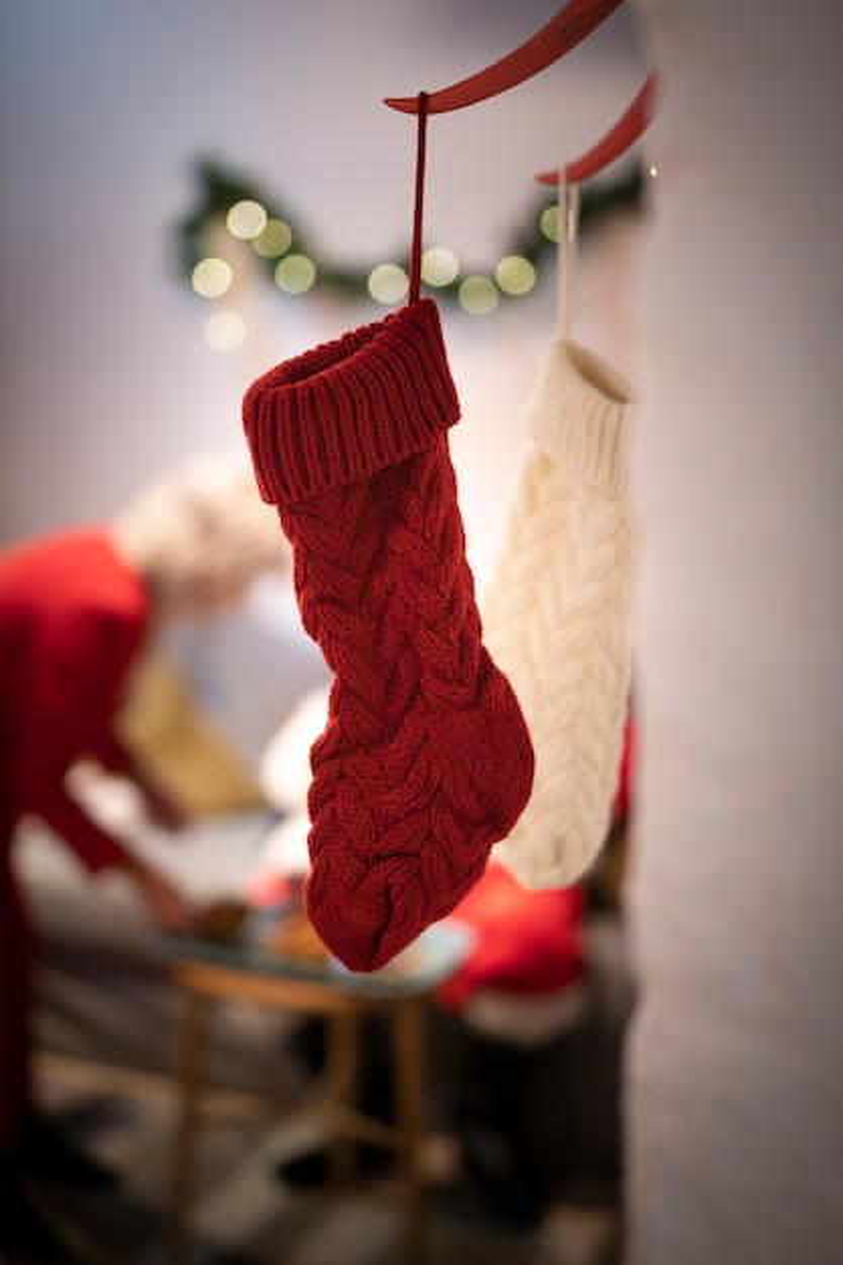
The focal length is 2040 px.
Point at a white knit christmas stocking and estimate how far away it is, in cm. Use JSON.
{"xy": [567, 611], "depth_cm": 153.2}
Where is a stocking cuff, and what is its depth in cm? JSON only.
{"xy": [350, 407], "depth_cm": 135.0}
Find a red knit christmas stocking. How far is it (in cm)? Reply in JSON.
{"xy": [389, 633], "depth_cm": 138.7}
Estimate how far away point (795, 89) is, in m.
1.637
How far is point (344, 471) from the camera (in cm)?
135.5
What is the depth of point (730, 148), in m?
1.705
